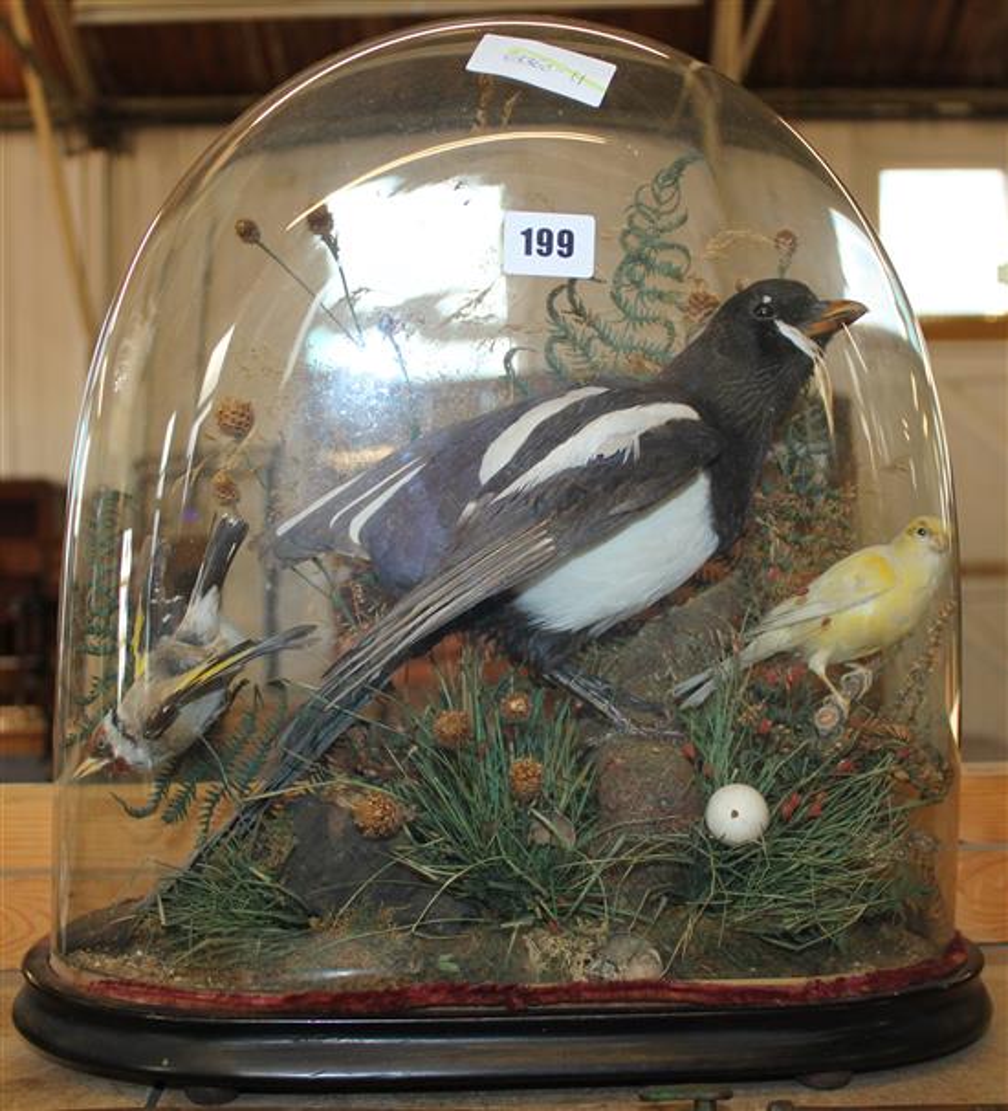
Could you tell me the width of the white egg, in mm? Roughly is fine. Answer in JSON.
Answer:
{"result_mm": 28}
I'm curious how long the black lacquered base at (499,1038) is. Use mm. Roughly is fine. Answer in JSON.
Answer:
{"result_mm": 419}
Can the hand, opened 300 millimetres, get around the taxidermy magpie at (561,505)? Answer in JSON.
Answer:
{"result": true}
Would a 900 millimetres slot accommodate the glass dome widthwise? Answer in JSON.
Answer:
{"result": true}
